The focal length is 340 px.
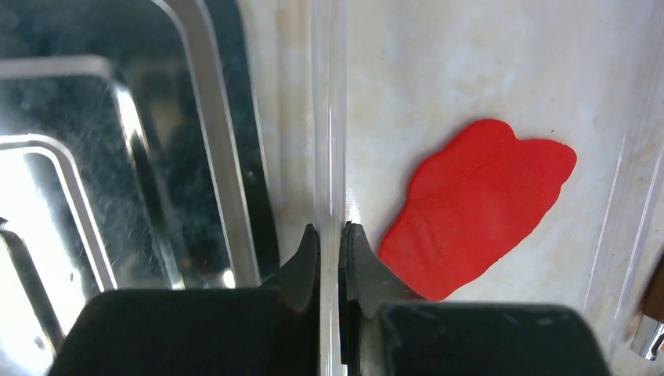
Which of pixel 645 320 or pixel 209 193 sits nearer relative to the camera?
pixel 209 193

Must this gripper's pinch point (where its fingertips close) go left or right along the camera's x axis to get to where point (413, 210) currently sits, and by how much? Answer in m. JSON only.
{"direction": "right", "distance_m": 0.039}

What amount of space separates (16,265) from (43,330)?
2.8 cm

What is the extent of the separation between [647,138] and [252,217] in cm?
28.1

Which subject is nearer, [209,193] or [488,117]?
[209,193]

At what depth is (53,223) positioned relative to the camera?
117 mm

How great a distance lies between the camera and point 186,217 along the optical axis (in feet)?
0.438

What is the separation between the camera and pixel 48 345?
126 mm

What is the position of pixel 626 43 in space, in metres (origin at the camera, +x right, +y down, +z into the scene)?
(0.177, -0.089, 0.206)

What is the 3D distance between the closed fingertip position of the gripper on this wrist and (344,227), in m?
0.013

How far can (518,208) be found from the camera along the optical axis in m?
0.204

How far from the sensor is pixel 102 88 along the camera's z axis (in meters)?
0.112

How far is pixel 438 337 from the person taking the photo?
0.036m

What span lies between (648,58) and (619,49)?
0.032 m

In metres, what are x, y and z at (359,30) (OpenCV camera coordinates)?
(0.009, -0.066, 0.142)

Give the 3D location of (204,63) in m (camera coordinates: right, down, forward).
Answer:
(-0.047, -0.044, 0.118)

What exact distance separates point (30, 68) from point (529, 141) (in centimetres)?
22.6

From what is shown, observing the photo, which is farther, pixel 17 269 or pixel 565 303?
pixel 565 303

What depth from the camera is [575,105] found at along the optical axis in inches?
8.00

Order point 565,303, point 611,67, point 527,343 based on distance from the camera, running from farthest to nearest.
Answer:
point 565,303, point 611,67, point 527,343

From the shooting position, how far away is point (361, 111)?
0.152m

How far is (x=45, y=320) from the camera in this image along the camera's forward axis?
0.407ft

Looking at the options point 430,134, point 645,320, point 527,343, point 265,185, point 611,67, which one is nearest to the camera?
point 527,343

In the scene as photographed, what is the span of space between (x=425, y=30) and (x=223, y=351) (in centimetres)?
15.8

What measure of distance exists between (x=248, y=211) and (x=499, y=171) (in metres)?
0.139

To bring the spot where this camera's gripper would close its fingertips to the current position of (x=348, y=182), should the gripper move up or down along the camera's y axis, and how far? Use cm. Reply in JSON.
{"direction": "up", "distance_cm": 2.2}

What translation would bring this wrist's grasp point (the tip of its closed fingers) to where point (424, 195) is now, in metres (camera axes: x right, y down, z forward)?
(0.045, -0.015, 0.027)
